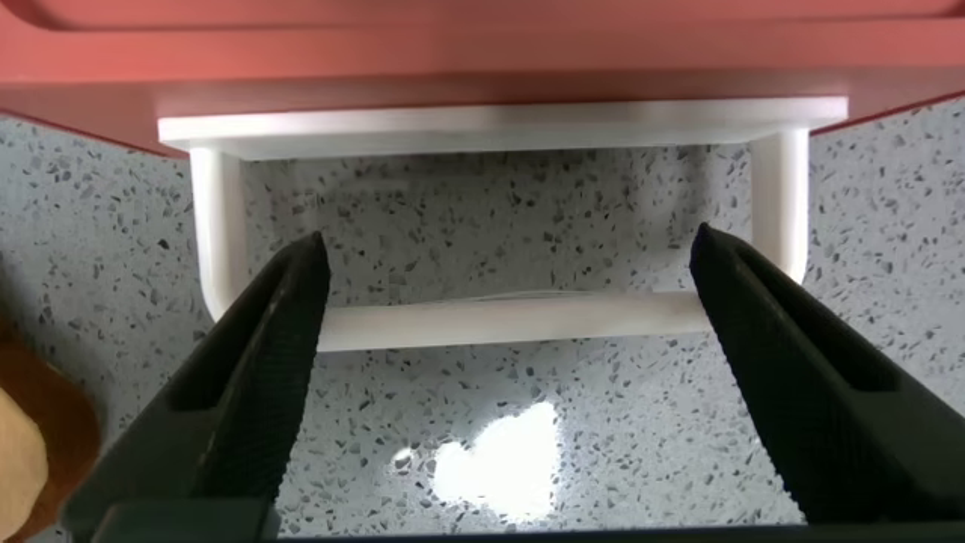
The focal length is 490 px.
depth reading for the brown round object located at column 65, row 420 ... 141 mm
